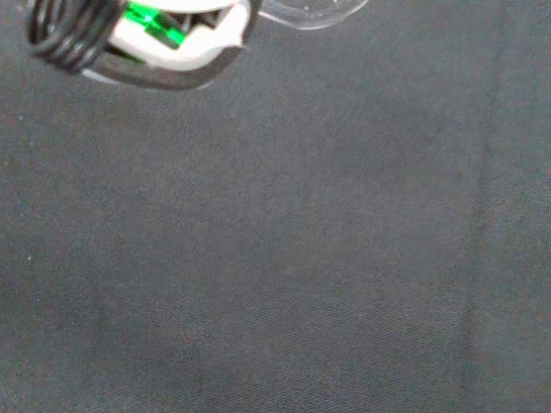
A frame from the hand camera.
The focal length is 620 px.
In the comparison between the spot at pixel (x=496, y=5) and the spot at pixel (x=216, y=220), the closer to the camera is the spot at pixel (x=216, y=220).
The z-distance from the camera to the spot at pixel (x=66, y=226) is two hundred ten millimetres.
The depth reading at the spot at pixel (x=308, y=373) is two hundred four millimetres.
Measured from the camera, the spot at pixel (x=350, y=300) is two hundred seventeen millimetres away.
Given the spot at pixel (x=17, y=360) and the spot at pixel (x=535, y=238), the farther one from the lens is the spot at pixel (x=535, y=238).
